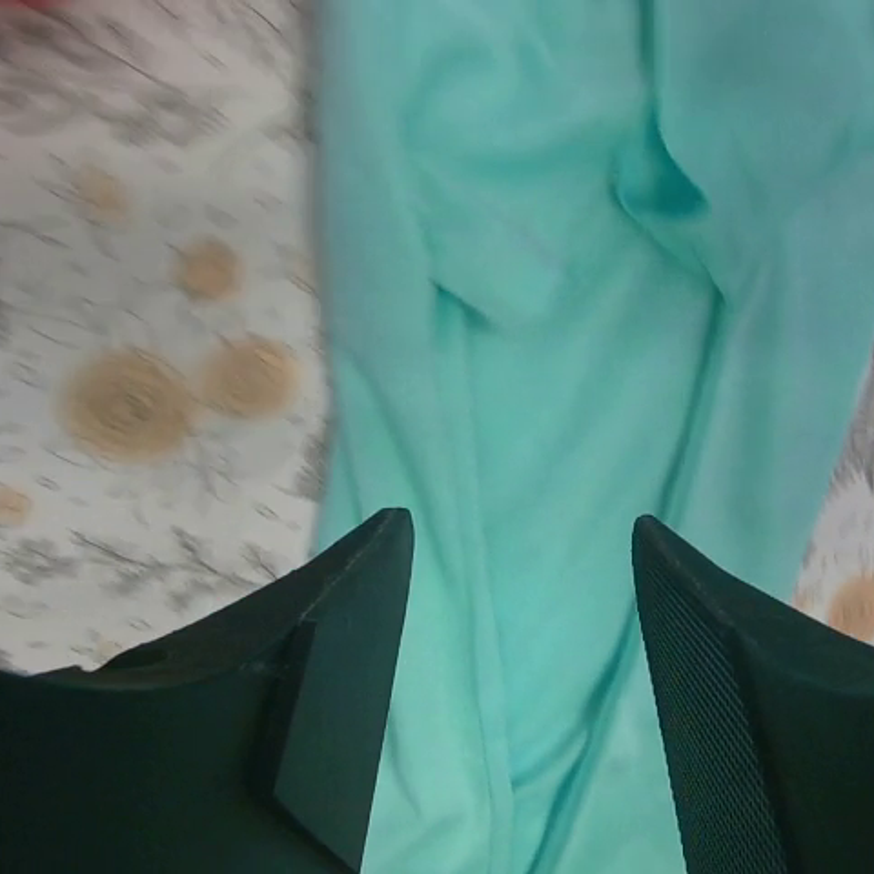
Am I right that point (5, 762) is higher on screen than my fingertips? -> No
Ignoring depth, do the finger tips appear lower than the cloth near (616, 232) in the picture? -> Yes
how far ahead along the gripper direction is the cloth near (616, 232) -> 16.5 cm
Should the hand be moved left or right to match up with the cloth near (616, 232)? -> Right
